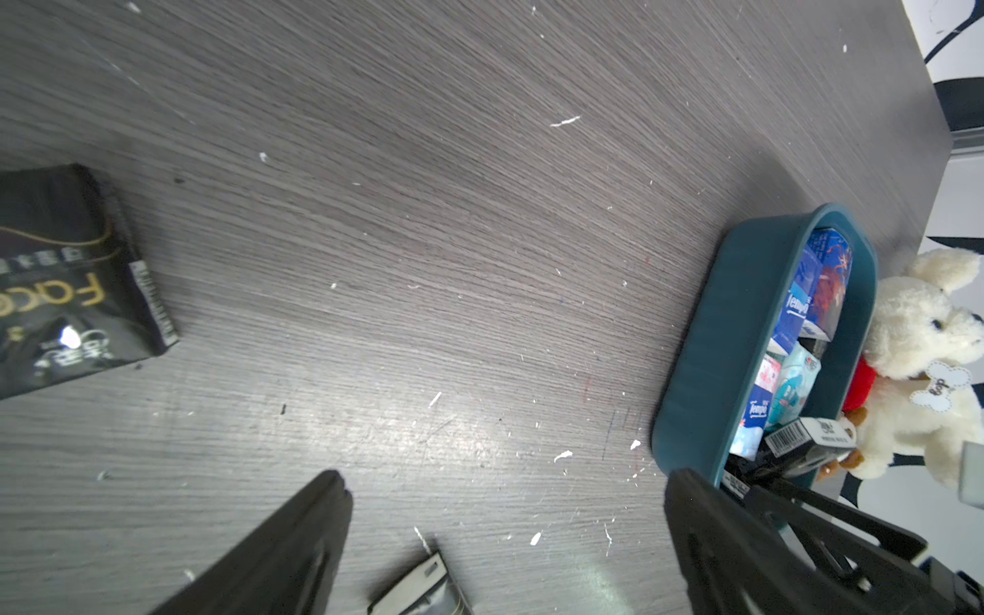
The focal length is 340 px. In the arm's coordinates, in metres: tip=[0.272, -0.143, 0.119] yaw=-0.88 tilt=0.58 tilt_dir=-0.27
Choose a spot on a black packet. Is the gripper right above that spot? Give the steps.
Black packet: pixel (425, 592)
Going straight down, the gripper lands at: (407, 368)
Error right in the image ≈ 0.001 m
Error up in the image ≈ -0.118 m
Image right, in the arm's axes = (cos(yaw), sin(yaw)) = (cos(-0.88), sin(-0.88)) = (0.637, -0.771)
Image up, in the arm's axes = (-sin(yaw), cos(yaw)) = (0.771, 0.637)
Move = error right × image right + error up × image up = 0.001 × (0.637, -0.771) + (-0.118) × (0.771, 0.637) = (-0.090, -0.076) m
New position = tip + move = (0.272, -0.143) + (-0.090, -0.076) = (0.182, -0.219) m
Length of the move = √((-0.090)² + (-0.076)²) = 0.118 m
Lined up (within 0.02 m)? 0.118 ≥ 0.02, so no
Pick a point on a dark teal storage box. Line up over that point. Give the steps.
Dark teal storage box: pixel (743, 298)
Going straight down, the gripper lands at: (407, 368)
Error right in the image ≈ 0.234 m
Error up in the image ≈ 0.024 m
Image right, in the arm's axes = (cos(yaw), sin(yaw)) = (cos(-0.88), sin(-0.88)) = (0.637, -0.771)
Image up, in the arm's axes = (-sin(yaw), cos(yaw)) = (0.771, 0.637)
Move = error right × image right + error up × image up = 0.234 × (0.637, -0.771) + 0.024 × (0.771, 0.637) = (0.168, -0.165) m
New position = tip + move = (0.272, -0.143) + (0.168, -0.165) = (0.440, -0.308) m
Length of the move = √(0.168² + (-0.165)²) = 0.235 m
Lined up to begin with (within 0.02 m)? 0.235 ≥ 0.02, so no
